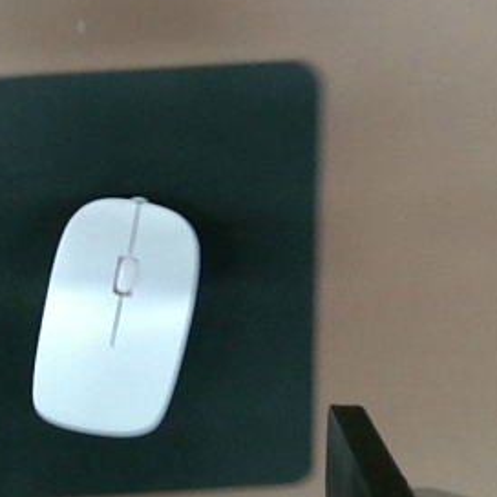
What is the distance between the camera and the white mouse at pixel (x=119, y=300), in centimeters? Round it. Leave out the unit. 29
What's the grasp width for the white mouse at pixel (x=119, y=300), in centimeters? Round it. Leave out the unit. 6
